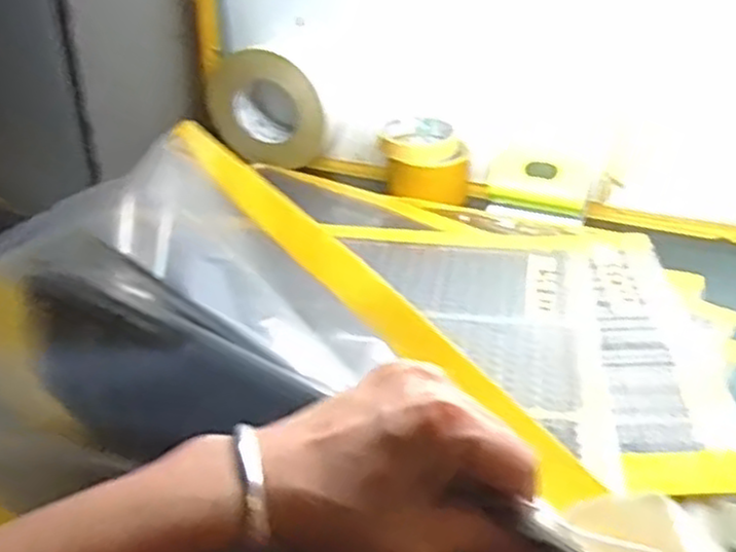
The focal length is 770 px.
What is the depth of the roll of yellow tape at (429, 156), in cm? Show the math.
Endpoints: (381, 150), (468, 151)
True span ≈ 9.7 cm
Span in pixels = √((468 − 381)² + (151 − 150)²) = 87 px
Depth = focal length × true span / span in pixels = 770 × 9.7 / 87 = 85.9 cm
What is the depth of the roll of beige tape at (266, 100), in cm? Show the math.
Endpoints: (206, 110), (324, 110)
True span ≈ 13.7 cm
Span in pixels = 324 − 206 = 118 px
Depth = focal length × true span / span in pixels = 770 × 13.7 / 118 = 89.4 cm
